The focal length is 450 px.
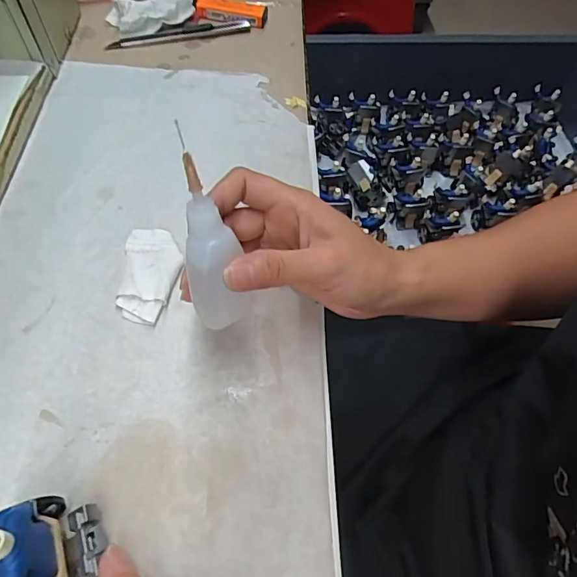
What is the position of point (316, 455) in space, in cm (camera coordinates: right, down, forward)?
(1.5, 9.1, 24.6)

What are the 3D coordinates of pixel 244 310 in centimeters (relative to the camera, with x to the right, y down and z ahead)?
(-2.4, 1.2, 24.4)

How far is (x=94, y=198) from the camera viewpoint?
0.329 m

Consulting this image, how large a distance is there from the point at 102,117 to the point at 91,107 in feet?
0.049

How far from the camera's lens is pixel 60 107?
37.3 centimetres

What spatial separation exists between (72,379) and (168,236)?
108 millimetres

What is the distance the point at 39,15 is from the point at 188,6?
5.28 inches

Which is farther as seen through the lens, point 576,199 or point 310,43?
point 310,43

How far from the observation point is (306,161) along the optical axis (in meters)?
0.348

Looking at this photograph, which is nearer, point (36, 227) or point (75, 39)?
point (36, 227)

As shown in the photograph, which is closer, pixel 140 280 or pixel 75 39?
pixel 140 280

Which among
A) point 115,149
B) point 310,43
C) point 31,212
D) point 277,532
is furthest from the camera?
point 310,43

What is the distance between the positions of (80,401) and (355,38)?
0.637m

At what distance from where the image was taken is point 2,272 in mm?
292

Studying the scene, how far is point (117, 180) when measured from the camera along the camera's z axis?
33.8cm

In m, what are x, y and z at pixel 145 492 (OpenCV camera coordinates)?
(-0.073, 0.104, 0.231)

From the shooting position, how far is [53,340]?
27.2 centimetres

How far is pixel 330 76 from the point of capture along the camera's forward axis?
0.672 meters

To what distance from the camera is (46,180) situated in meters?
0.336

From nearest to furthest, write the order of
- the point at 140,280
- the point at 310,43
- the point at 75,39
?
the point at 140,280, the point at 75,39, the point at 310,43

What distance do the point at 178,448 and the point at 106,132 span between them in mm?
259

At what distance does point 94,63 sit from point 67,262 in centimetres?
22.2

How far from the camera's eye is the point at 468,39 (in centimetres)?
68.0
